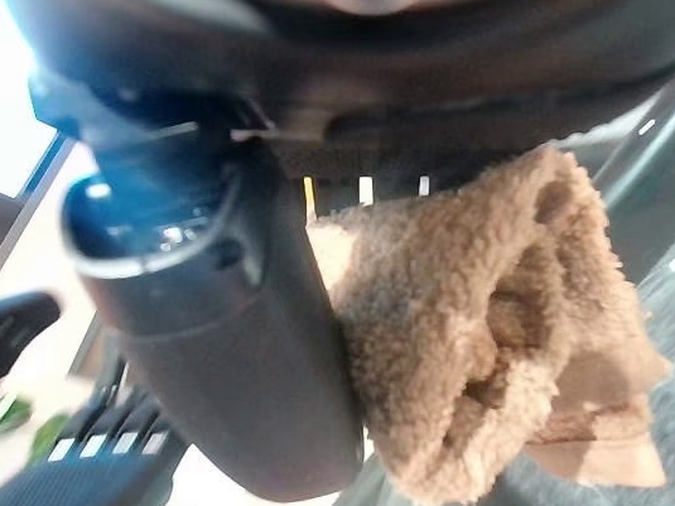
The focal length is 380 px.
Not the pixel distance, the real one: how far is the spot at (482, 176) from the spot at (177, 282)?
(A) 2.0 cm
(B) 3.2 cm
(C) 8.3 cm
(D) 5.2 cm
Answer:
(D) 5.2 cm
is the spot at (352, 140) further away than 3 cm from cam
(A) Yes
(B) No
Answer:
(A) Yes
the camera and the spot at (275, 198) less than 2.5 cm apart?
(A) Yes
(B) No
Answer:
(B) No
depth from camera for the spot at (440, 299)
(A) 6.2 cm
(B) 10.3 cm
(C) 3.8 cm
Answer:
(A) 6.2 cm
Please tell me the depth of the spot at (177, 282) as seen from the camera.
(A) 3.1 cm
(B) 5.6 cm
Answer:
(B) 5.6 cm
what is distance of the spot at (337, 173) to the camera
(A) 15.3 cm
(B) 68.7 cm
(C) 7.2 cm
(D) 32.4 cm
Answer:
(C) 7.2 cm
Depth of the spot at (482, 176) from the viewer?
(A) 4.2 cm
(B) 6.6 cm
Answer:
(B) 6.6 cm
